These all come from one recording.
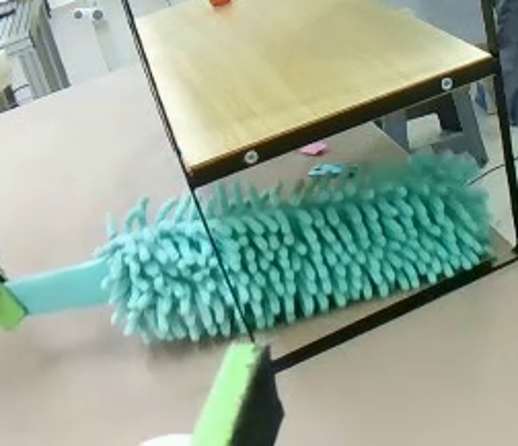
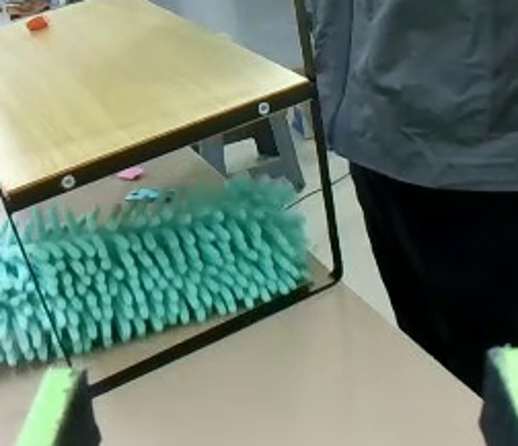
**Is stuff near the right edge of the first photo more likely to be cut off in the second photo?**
No.

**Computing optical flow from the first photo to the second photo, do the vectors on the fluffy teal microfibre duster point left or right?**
Left.

